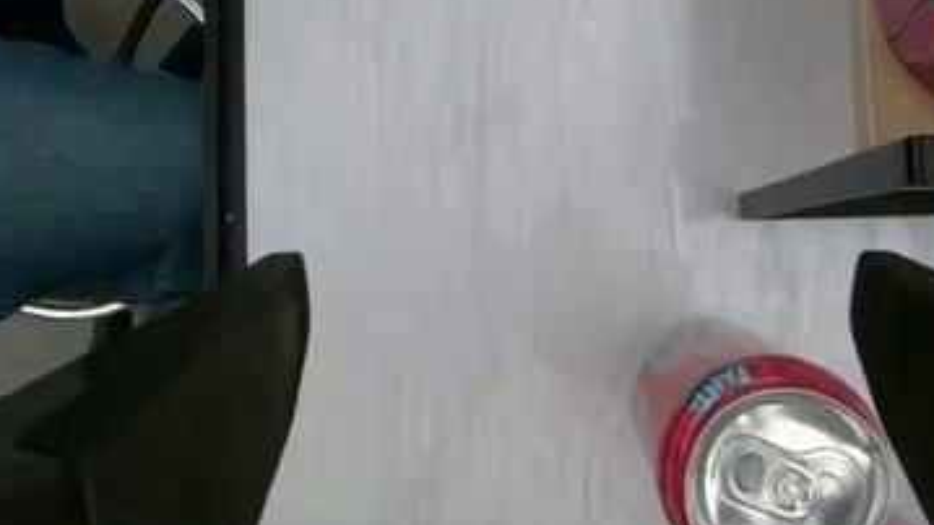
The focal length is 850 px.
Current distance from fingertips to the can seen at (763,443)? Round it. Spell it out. Fourteen centimetres.
